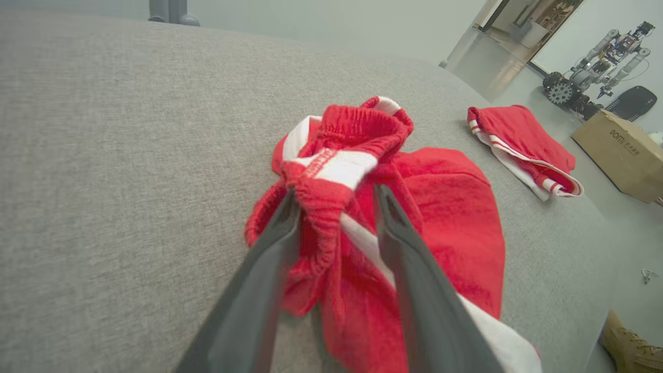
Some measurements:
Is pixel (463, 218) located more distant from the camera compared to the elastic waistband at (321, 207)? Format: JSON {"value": true}
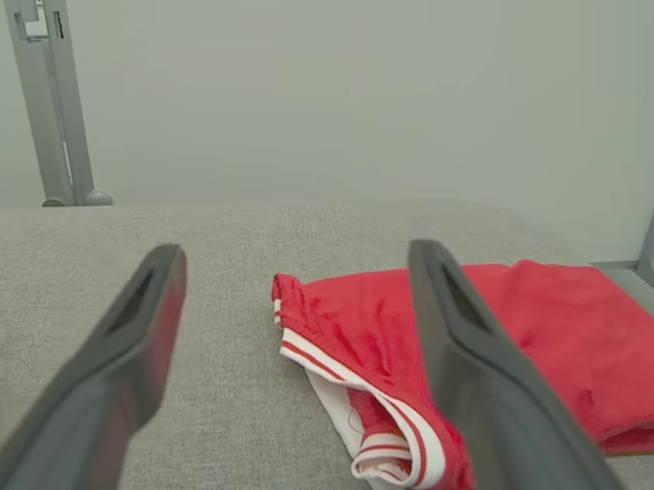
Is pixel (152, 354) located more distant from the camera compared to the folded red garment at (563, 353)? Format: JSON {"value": false}
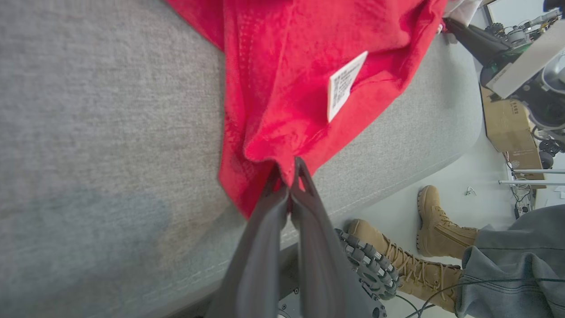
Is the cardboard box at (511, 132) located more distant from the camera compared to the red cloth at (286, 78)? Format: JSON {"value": true}
